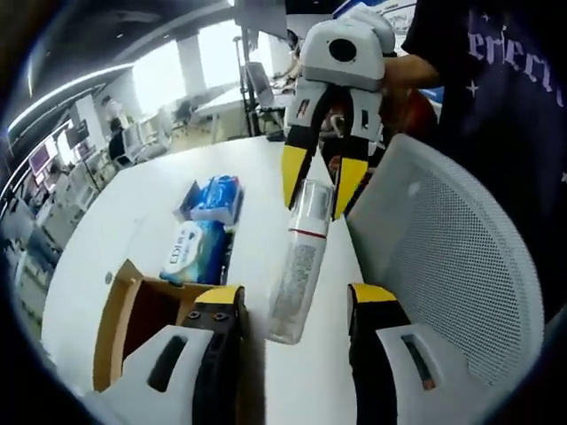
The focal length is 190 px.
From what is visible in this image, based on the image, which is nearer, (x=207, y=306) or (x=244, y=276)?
(x=207, y=306)

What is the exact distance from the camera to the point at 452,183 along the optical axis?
173 millimetres

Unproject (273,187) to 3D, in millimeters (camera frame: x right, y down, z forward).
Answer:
(-48, -48, 495)

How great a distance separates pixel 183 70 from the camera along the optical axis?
3.351 meters

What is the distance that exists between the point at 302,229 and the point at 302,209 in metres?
0.015

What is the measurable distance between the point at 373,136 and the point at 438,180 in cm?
14.1

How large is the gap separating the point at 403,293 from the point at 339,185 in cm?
21.0

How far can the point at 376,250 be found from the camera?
0.296 metres

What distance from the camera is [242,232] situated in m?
0.385

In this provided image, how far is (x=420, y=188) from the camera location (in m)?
0.225

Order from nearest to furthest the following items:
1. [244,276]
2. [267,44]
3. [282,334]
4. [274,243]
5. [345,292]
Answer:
[282,334]
[345,292]
[244,276]
[274,243]
[267,44]

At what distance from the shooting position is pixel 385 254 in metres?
0.273

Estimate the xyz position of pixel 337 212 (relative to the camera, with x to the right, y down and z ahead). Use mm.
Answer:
(33, 5, 132)

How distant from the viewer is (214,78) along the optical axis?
3687 millimetres

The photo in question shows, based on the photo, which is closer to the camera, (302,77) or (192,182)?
(302,77)

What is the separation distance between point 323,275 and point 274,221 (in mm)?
162

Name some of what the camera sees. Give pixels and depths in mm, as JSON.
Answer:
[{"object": "bottle", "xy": [299, 266], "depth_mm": 115}]

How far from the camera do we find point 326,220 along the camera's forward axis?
0.417ft
